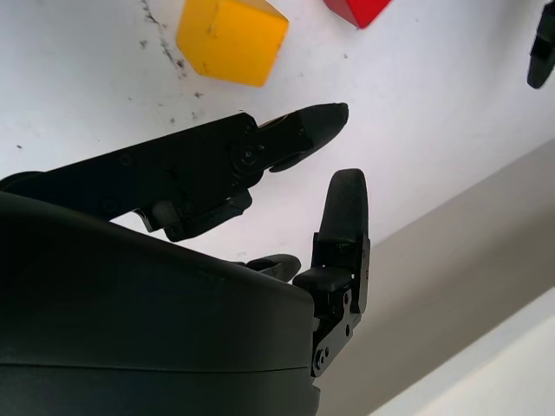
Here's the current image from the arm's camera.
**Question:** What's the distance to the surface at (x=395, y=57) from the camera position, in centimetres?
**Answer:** 34.9 centimetres

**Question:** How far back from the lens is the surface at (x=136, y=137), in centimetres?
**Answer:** 27.3 centimetres

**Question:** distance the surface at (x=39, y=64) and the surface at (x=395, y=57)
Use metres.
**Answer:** 0.307 metres

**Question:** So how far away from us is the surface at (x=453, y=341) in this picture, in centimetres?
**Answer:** 82.3 centimetres

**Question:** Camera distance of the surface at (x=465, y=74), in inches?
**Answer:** 17.0 inches

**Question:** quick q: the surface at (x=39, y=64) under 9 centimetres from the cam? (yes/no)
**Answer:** no

